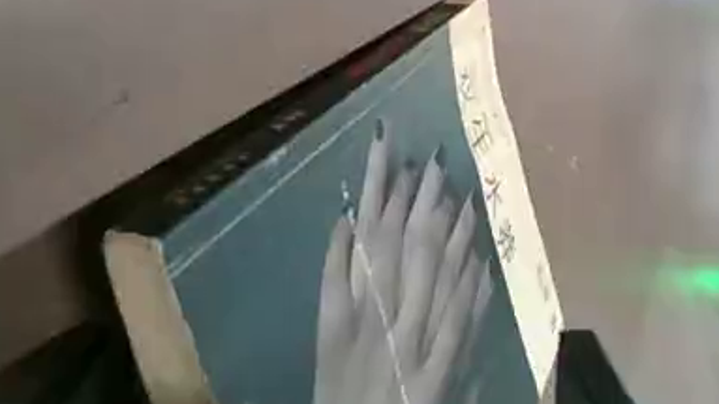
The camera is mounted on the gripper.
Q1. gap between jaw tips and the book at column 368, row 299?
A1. 1.3 in

